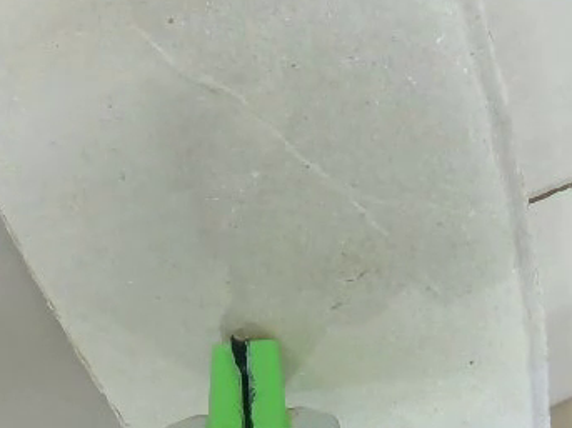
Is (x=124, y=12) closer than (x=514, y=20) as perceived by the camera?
Yes

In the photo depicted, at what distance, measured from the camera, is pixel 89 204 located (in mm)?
122

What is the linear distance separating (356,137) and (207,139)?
1.16 inches

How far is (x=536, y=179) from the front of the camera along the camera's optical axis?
0.238m

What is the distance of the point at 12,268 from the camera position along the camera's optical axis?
23.4 centimetres

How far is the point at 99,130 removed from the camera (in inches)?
4.56

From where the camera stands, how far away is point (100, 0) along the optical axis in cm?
10.5

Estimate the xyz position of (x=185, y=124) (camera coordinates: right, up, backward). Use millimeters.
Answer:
(-19, 18, -116)

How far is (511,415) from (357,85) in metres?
0.102

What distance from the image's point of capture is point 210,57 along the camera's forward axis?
11.2 cm

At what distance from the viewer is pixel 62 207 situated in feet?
0.399

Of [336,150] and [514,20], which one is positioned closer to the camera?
[336,150]

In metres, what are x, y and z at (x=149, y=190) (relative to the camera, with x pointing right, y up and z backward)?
(-0.028, 0.005, -0.121)

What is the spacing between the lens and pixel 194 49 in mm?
111

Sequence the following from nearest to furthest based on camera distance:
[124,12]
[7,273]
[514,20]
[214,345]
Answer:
[124,12]
[214,345]
[514,20]
[7,273]

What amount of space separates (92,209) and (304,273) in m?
0.048

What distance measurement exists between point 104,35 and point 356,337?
8.7 centimetres

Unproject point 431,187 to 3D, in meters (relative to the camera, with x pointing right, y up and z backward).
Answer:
(0.031, 0.006, -0.125)

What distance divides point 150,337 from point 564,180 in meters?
0.188

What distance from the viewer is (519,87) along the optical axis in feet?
0.729

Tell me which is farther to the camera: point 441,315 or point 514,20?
point 514,20

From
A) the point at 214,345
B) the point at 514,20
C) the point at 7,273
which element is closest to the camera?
the point at 214,345

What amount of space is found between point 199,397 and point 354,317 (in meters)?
0.043
